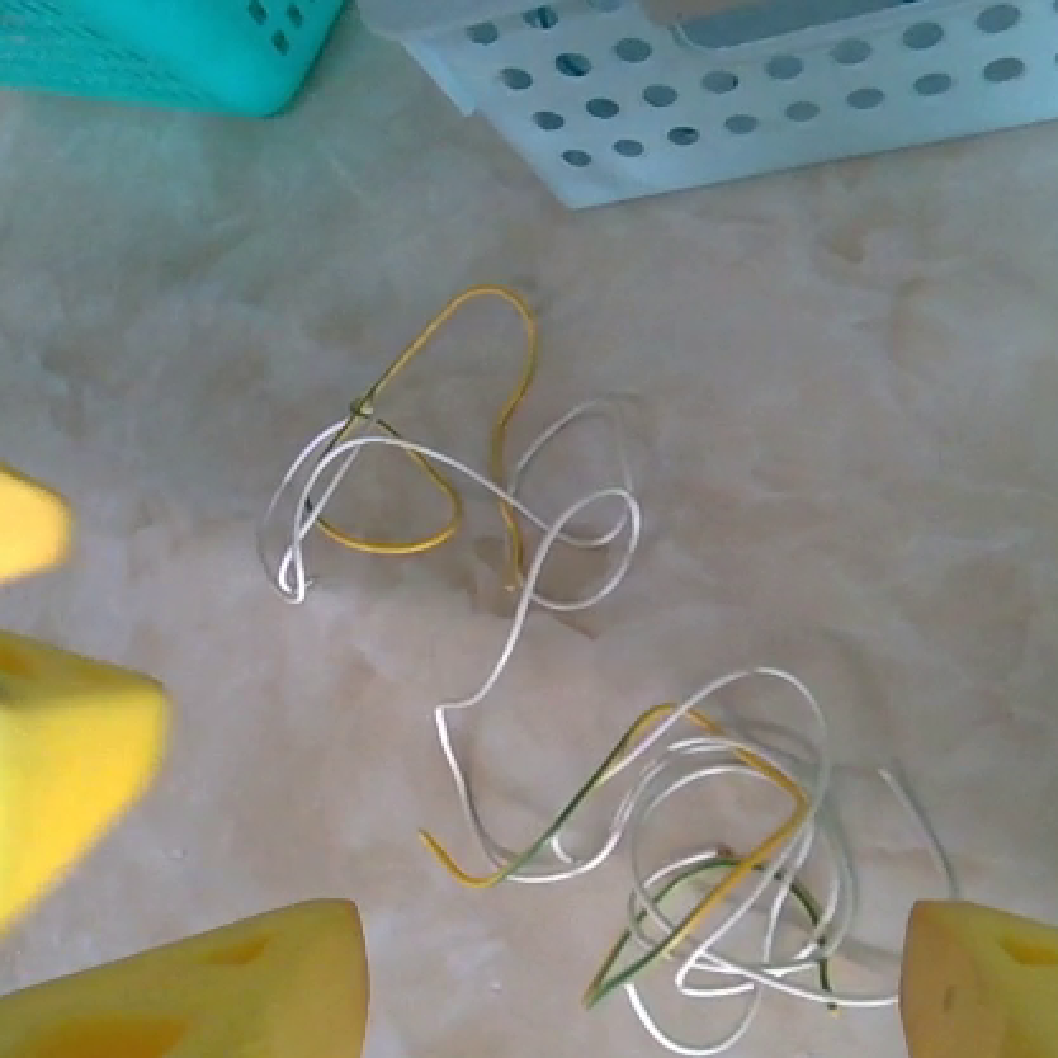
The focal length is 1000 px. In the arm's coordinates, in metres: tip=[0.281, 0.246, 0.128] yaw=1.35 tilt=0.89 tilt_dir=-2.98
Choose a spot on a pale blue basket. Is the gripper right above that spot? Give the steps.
Pale blue basket: at (884, 82)
Where the gripper would land: (883, 944)
Gap right in the image ≈ 0.023 m
Gap up in the image ≈ 0.178 m
Image right, in the arm's axes = (cos(yaw), sin(yaw)) = (cos(1.35), sin(1.35)) = (0.219, 0.976)
Image up, in the arm's axes = (-sin(yaw), cos(yaw)) = (-0.976, 0.219)
Move = gap right × image right + gap up × image up = 0.023 × (0.219, 0.976) + 0.178 × (-0.976, 0.219) = (-0.169, 0.061) m
Target = tip + move = (0.281, 0.246) + (-0.169, 0.061) = (0.112, 0.307) m
Distance to move = √((-0.169)² + 0.061²) = 0.180 m
Lined up (within 0.02 m)? 0.180 ≥ 0.02, so no
